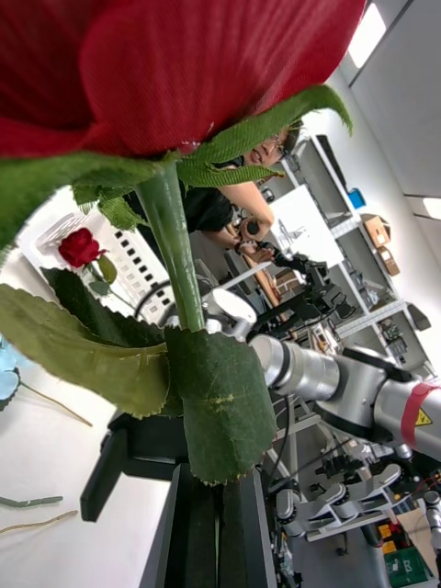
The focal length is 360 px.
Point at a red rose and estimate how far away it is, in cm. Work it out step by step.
Location: (80, 248)
Edge pixels: (69, 234), (89, 262)
Span in the image = sqrt((89 - 69)^2 + (262 - 234)^2) = 34 px
True span ≈ 6.8 cm
Distance from the camera = focal length * true span / span in the image = 360 * 6.8 / 34 = 72.0 cm
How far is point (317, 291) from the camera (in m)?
1.050
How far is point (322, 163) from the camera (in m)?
4.755
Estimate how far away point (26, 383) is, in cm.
52.3
